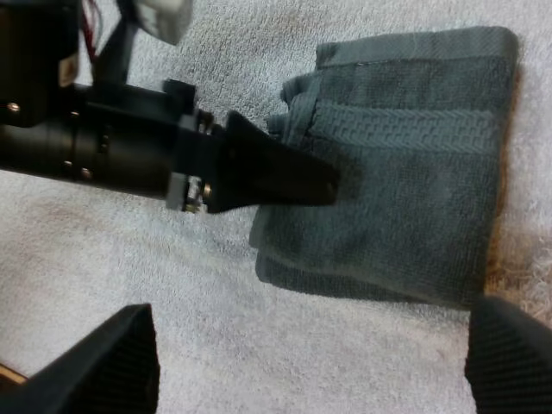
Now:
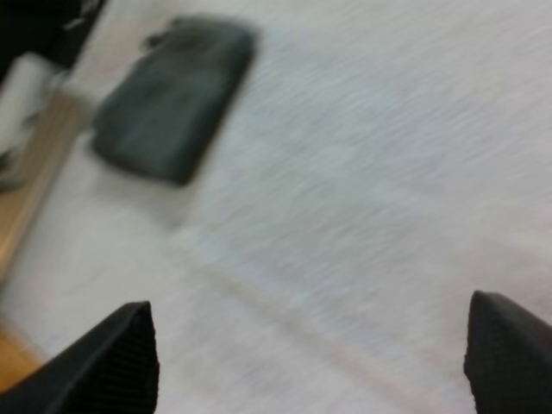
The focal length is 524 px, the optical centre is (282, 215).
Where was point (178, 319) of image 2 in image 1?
[129, 277]
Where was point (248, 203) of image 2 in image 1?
hidden
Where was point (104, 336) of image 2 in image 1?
on the gripper
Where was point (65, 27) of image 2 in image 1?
out of view
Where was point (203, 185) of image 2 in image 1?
hidden
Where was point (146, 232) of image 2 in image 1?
[79, 197]
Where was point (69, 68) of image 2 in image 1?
out of view
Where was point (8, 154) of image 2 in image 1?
out of view
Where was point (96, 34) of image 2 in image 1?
out of view
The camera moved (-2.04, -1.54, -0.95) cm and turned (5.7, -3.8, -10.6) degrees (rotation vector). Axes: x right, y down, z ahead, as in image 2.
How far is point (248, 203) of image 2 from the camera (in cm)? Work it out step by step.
Match in image 1: hidden, so can't triangulate
Estimated depth ≈ 45.3 cm
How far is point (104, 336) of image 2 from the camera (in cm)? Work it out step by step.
Match in image 1: it moves with the camera, so can't triangulate
Estimated depth ≈ 9.0 cm
